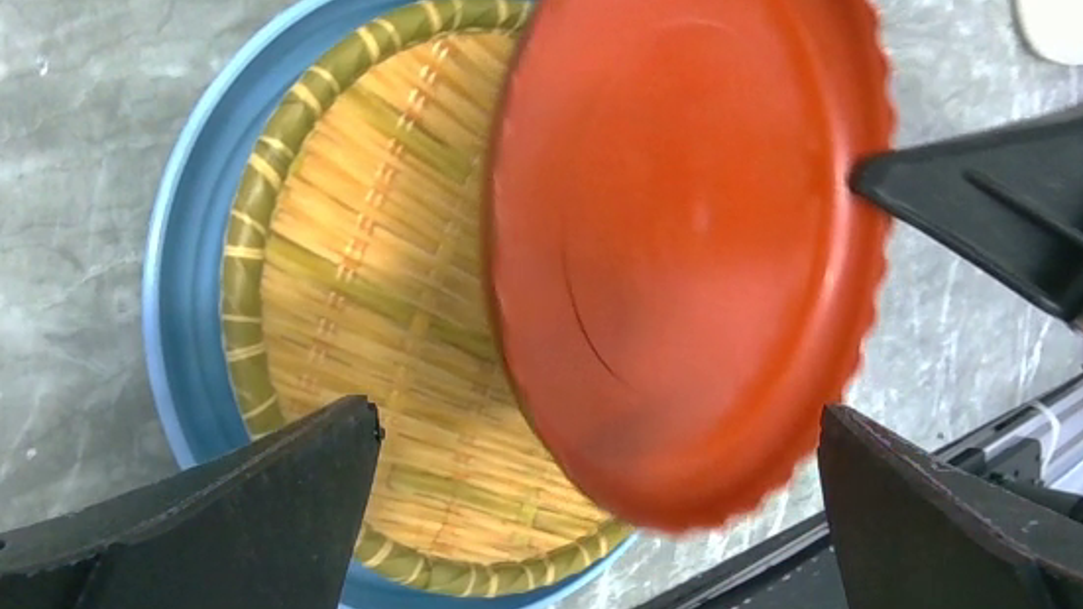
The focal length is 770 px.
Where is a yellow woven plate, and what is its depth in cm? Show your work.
Position in the image: (350, 254)
Edge pixels: (350, 37), (456, 593)
Span in the image = √((456 − 350)² + (593 − 37)²) = 566 px
Physical span ≈ 15.1 cm
Depth = focal length × physical span / span in the image = 770 × 15.1 / 566 = 20.5 cm
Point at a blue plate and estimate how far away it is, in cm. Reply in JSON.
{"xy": [189, 382], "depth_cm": 17.9}
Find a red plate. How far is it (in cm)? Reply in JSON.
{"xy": [688, 264], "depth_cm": 21.8}
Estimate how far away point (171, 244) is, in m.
0.173
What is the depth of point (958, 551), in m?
0.086
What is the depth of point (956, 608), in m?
0.087
